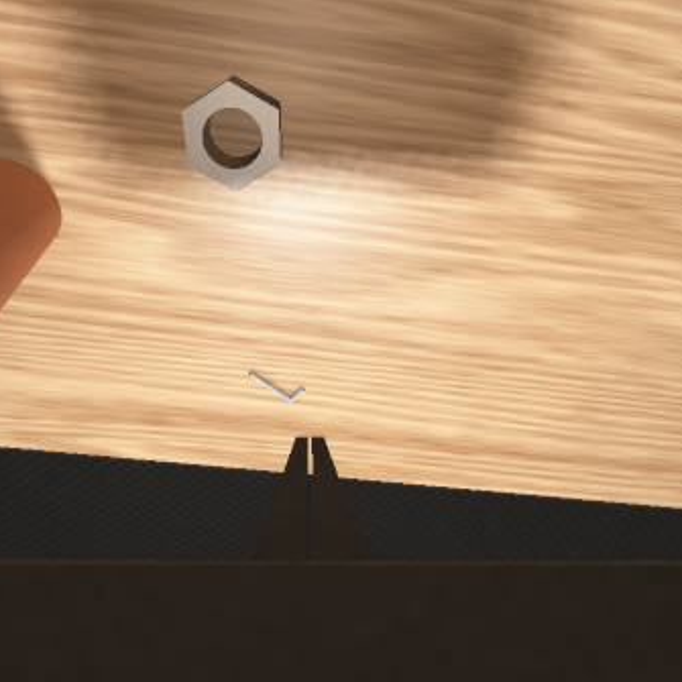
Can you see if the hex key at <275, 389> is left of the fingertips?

Yes.

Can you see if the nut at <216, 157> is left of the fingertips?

Yes.

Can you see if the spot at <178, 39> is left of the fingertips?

Yes.

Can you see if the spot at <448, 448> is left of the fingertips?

No.

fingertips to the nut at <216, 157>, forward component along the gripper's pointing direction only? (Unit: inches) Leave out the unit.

4.6

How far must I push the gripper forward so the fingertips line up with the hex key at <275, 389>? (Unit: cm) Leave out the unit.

13.3

